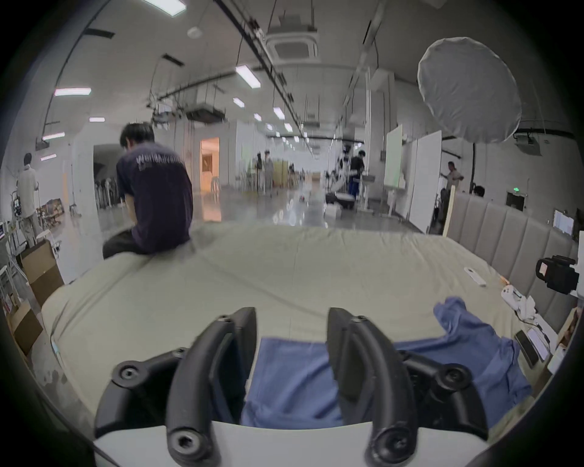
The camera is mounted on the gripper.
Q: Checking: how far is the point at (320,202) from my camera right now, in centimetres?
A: 461.8
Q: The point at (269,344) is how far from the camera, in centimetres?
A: 30.1
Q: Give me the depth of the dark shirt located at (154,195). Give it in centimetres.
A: 56.5
